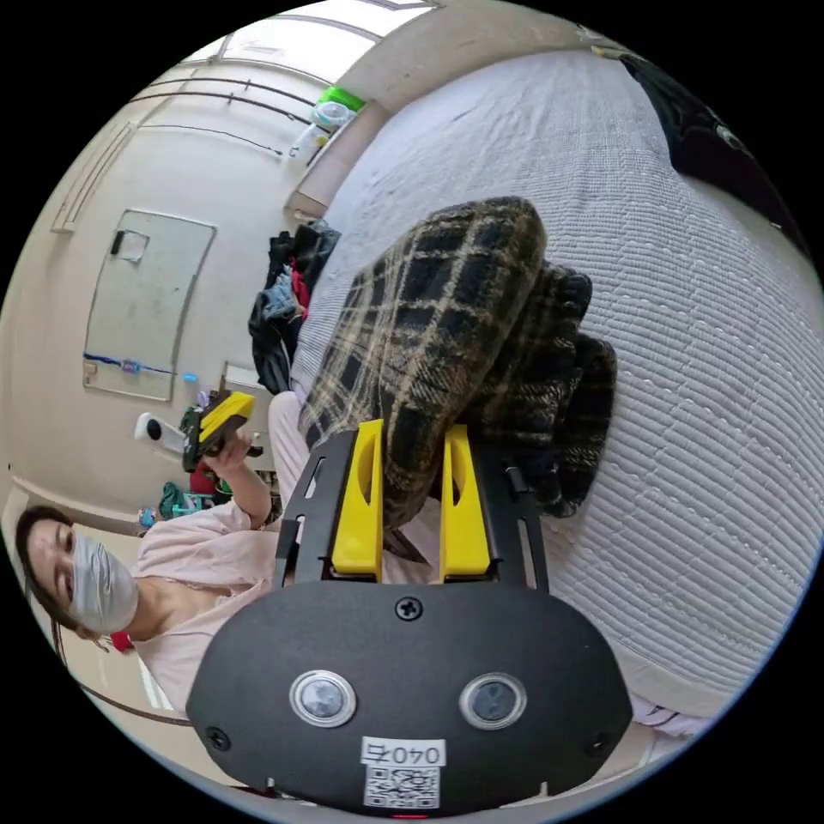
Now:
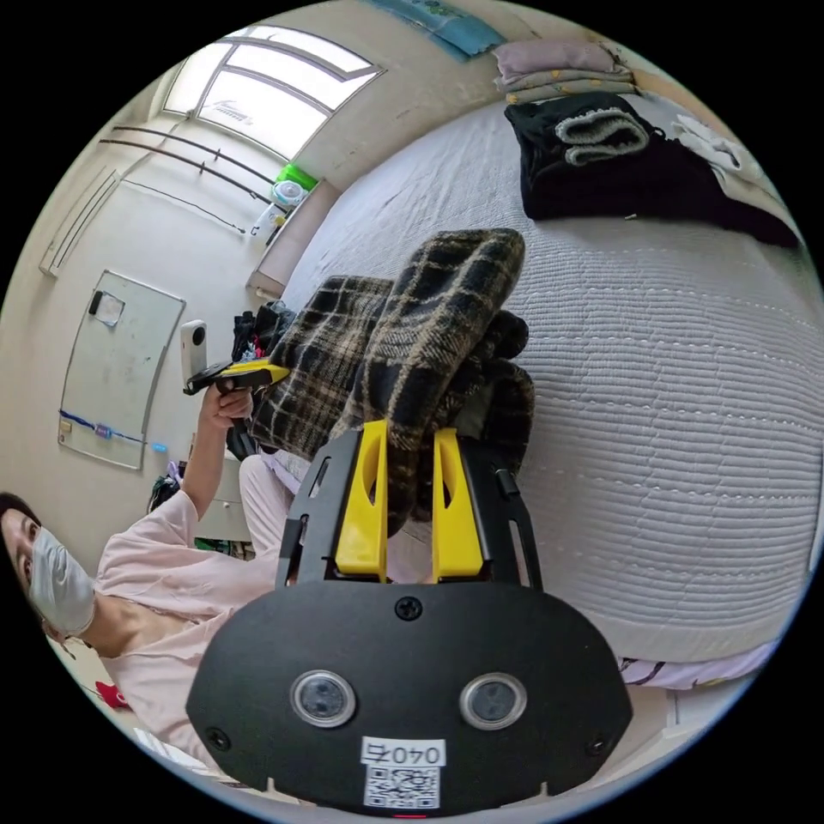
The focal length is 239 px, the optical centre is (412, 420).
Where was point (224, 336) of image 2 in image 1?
[260, 256]
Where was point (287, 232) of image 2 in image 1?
[331, 151]
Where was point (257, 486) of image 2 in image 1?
[287, 428]
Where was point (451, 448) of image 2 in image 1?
moved
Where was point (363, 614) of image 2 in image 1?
on the gripper
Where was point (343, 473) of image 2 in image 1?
moved
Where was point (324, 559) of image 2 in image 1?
on the gripper
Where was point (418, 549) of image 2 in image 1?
hidden
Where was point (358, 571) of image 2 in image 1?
on the gripper
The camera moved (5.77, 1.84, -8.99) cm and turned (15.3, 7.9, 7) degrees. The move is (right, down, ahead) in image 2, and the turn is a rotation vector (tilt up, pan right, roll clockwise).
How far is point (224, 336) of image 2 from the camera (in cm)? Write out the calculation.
In image 1: (260, 256)
Lens distortion: too large to triangulate
Depth ≈ 130.3 cm
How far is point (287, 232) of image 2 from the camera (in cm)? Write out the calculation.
In image 1: (331, 151)
Lens distortion: too large to triangulate
Depth ≈ 124.2 cm
